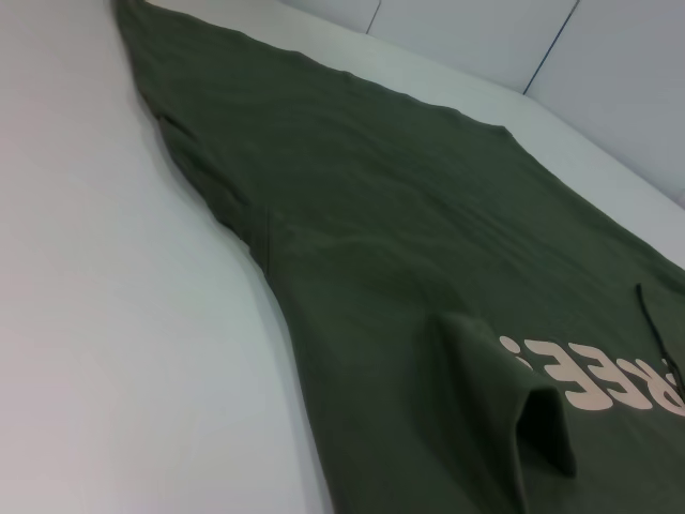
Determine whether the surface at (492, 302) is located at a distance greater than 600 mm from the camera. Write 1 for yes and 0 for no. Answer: 0
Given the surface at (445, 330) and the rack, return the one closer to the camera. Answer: The camera can't see the rack from here.
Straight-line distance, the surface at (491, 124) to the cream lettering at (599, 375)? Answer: 570 mm.
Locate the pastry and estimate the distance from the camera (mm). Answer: I can't answer that: there isn't a pastry in the photo.
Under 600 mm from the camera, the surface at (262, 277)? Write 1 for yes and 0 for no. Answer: 1
